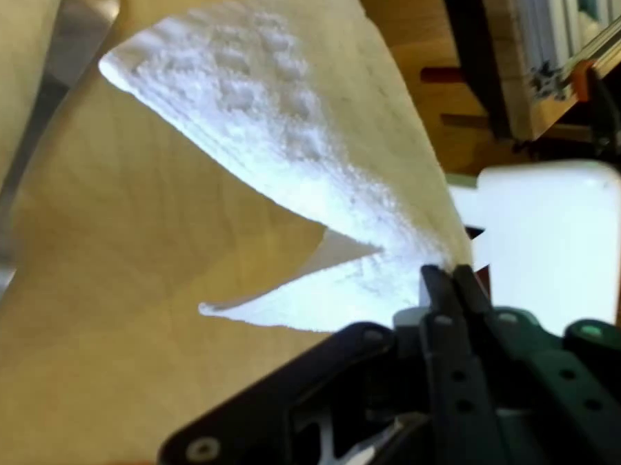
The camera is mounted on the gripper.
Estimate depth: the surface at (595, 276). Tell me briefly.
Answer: The surface at (595, 276) sits 13.1 inches from the camera.
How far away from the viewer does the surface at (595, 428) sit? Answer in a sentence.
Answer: The distance from the camera to the surface at (595, 428) comes out to 3.1 inches.
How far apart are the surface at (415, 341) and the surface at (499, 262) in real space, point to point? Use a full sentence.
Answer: The vector from the surface at (415, 341) to the surface at (499, 262) has a length of 11.1 inches.
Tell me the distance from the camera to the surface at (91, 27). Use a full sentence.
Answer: Seen from the camera, the surface at (91, 27) lies at a depth of 10.1 inches.
